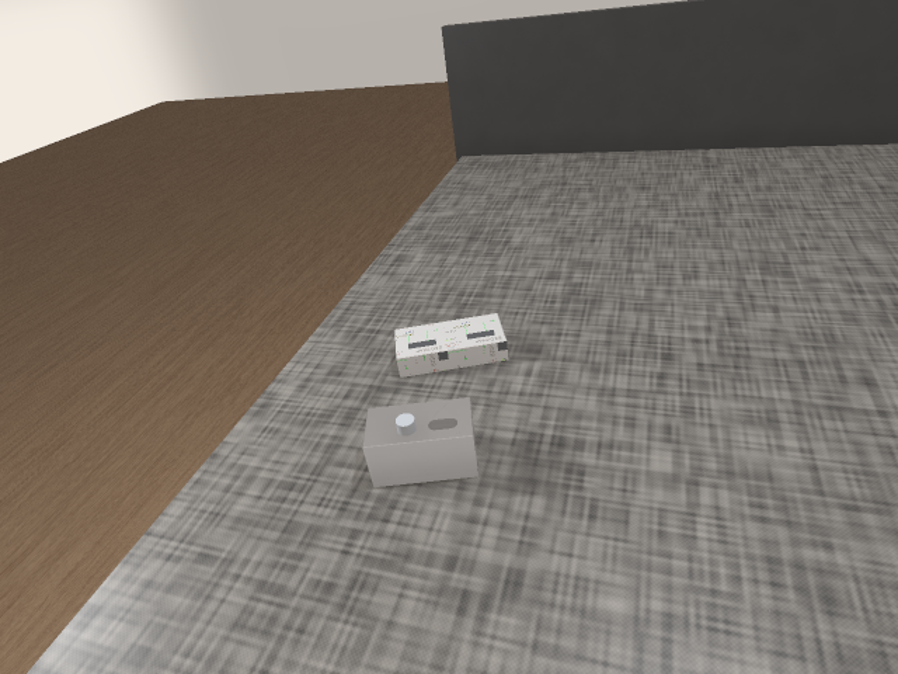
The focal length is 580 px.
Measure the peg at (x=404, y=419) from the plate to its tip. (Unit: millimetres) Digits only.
9
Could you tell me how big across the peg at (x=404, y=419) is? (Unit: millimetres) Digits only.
14
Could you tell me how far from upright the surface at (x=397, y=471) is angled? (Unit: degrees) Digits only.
0
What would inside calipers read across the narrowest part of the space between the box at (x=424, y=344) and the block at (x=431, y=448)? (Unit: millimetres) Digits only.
87
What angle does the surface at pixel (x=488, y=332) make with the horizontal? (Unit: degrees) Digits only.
0
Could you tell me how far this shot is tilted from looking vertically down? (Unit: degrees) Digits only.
56
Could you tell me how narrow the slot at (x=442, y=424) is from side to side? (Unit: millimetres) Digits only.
11
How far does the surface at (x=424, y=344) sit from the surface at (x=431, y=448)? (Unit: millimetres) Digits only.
147
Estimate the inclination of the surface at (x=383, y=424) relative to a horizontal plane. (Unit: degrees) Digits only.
0
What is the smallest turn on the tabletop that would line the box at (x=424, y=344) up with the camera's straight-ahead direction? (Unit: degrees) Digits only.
89
